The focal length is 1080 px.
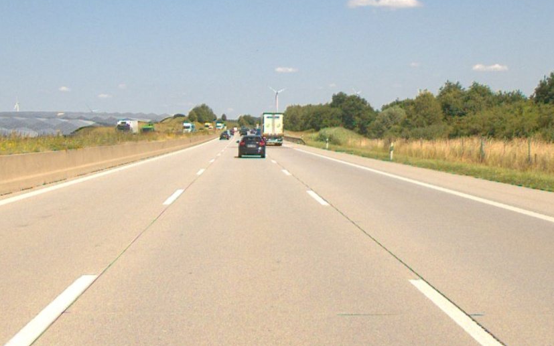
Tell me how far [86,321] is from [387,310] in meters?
2.64

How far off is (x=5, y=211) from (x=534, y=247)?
423 inches

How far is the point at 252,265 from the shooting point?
1277 cm

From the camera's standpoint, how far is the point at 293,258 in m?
13.5

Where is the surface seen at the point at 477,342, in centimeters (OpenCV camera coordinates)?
(151, 121, 817)

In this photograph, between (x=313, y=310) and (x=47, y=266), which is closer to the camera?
(x=313, y=310)

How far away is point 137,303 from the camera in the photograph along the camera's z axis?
994 cm

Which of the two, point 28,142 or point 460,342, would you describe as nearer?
point 460,342

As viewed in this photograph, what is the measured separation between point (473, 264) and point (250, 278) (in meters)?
3.07

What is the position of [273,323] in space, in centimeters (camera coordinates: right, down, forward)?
(-3, 117, 886)

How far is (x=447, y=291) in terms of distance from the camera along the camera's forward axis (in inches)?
427

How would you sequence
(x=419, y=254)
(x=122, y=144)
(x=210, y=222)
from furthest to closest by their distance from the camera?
(x=122, y=144), (x=210, y=222), (x=419, y=254)

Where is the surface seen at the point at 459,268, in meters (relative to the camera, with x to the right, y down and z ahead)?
(2.12, 1.05, 12.71)

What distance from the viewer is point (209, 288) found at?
35.6 ft

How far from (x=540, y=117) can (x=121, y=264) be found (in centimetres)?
6288

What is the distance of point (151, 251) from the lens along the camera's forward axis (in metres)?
14.2

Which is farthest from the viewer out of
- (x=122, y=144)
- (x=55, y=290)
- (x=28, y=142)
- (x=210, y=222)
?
(x=122, y=144)

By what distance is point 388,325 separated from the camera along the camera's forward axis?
29.2 feet

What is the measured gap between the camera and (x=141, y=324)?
344 inches

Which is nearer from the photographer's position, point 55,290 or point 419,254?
point 55,290

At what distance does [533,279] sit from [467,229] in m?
6.00

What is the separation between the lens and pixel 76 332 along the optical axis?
8.45m

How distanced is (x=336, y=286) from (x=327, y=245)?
3980 millimetres
